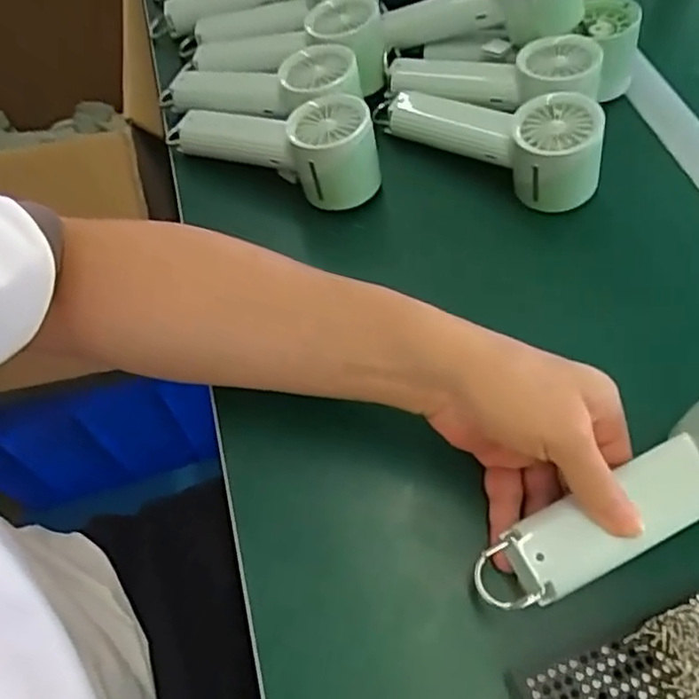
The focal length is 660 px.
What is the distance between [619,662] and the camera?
1.077ft

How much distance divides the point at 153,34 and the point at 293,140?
296 mm

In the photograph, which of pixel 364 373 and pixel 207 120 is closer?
pixel 364 373

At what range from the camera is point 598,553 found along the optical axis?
13.18 inches

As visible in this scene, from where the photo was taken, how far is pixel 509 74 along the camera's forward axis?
20.75 inches

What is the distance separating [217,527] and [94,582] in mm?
100

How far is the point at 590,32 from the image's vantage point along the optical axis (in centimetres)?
53.5

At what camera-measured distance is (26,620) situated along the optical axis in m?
0.321

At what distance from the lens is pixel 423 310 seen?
0.351 metres

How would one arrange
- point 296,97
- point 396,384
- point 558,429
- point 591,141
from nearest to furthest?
point 558,429 < point 396,384 < point 591,141 < point 296,97

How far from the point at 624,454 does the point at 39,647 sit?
1.050ft

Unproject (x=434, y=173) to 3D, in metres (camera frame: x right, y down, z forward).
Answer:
(0.070, -0.146, 0.543)

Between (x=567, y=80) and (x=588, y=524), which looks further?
(x=567, y=80)

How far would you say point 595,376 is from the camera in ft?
1.100

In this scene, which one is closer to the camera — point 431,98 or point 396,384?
point 396,384

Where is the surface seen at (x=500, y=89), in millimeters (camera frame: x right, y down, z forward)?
(121, -209, 526)

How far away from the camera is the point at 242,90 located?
551mm

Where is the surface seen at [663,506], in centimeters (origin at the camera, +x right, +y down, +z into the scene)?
(16.6, 8.3, 34.5)

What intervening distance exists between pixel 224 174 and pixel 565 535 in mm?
388

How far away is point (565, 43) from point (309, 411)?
1.165 ft

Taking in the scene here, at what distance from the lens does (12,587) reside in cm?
31.7

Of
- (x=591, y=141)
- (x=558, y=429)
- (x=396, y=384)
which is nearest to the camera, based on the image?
(x=558, y=429)

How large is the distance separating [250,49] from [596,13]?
29.3 cm
